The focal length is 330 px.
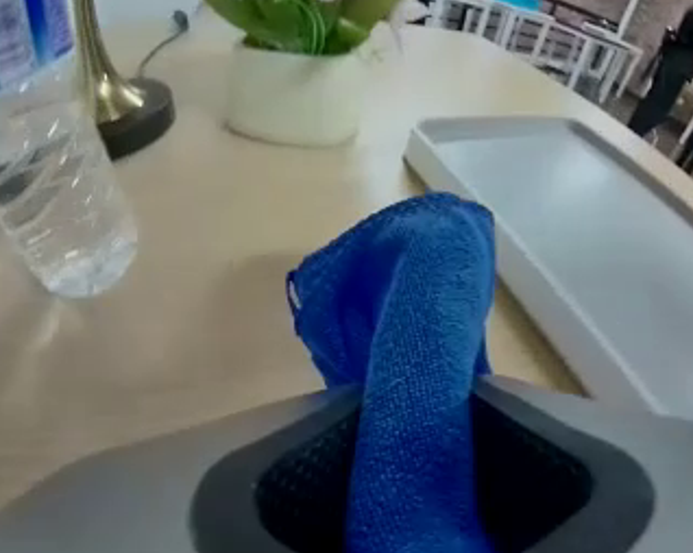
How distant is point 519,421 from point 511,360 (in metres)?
0.10

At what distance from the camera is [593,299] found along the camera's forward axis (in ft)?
0.57

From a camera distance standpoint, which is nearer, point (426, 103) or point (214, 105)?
point (214, 105)

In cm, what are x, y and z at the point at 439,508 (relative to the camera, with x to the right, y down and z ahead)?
(2.0, 5.9, 7.4)

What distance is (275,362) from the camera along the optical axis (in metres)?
0.16

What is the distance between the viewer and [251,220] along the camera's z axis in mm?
212

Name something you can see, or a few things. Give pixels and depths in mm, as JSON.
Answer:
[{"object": "cloth", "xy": [421, 316], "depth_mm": 98}]

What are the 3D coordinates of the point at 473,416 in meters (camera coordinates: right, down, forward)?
(0.034, 0.041, 0.087)

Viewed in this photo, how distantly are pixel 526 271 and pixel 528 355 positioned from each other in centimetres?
4.8

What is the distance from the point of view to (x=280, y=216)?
0.22 meters

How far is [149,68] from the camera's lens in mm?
357

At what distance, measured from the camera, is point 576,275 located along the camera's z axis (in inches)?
7.28

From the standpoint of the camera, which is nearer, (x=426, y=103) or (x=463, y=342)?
(x=463, y=342)

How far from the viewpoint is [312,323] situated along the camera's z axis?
0.12m

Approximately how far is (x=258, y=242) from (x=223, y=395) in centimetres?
9.1

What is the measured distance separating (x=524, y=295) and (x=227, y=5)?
0.28 metres

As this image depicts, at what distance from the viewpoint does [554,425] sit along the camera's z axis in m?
0.07

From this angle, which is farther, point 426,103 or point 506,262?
point 426,103
